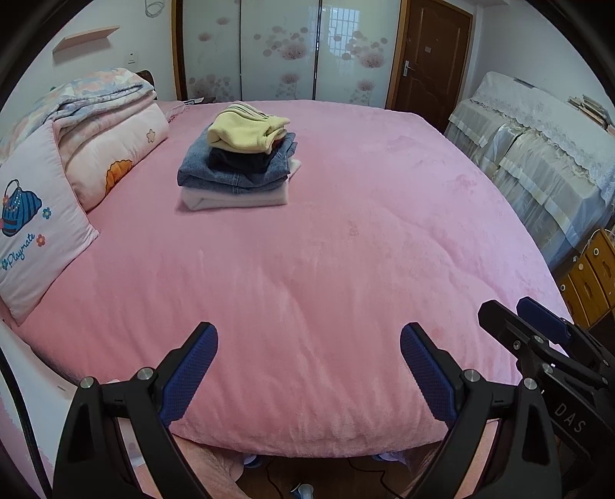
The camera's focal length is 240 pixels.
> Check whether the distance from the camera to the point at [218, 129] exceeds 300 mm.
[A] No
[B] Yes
[B]
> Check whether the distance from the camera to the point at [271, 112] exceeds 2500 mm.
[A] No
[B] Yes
[A]
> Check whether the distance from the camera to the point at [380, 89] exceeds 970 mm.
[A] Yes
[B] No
[A]
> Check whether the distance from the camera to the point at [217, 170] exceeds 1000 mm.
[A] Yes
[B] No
[B]
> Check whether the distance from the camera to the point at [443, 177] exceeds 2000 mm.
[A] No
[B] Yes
[A]
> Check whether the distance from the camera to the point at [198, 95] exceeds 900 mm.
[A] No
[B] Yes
[B]
